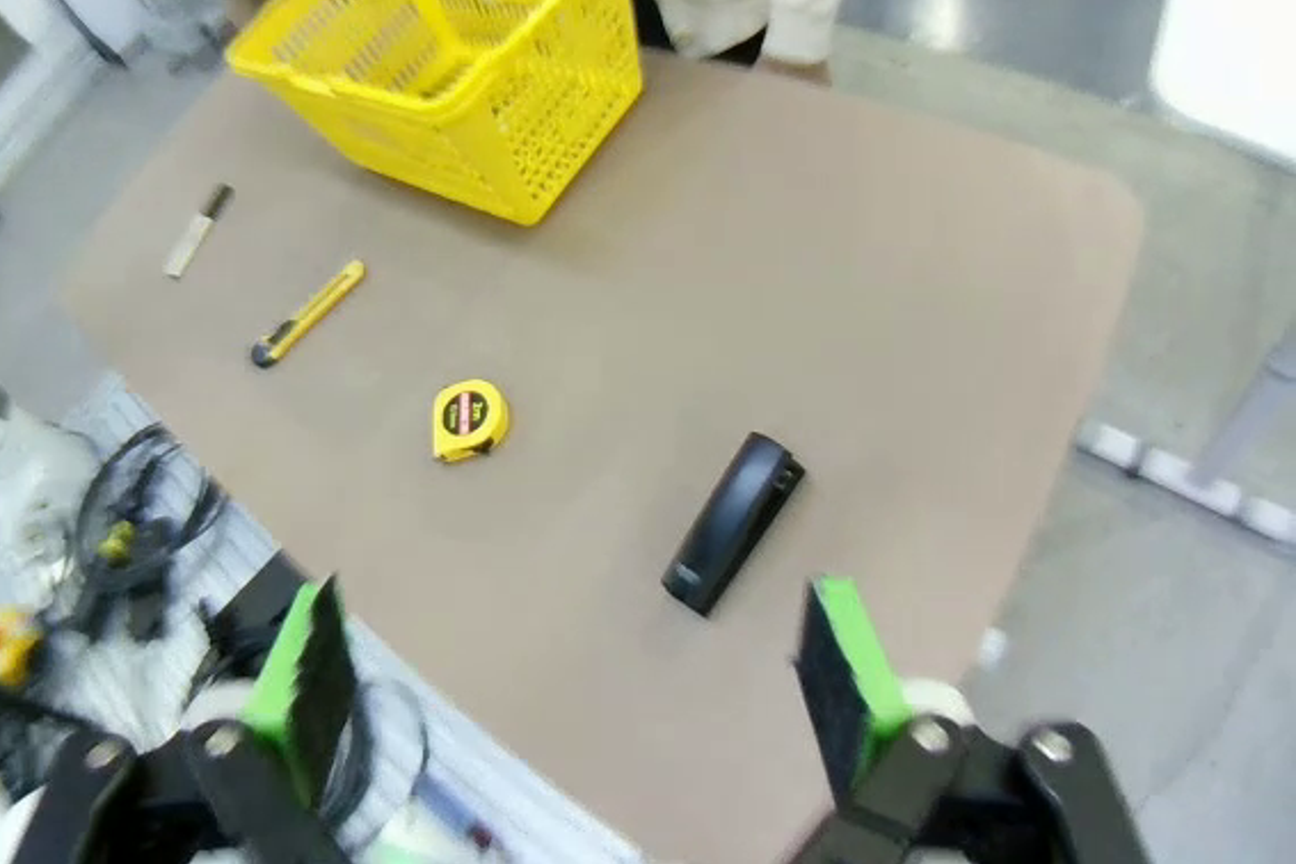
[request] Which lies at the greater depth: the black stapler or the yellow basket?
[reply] The yellow basket is more distant.
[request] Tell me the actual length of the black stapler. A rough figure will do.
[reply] I'd guess 11 cm.
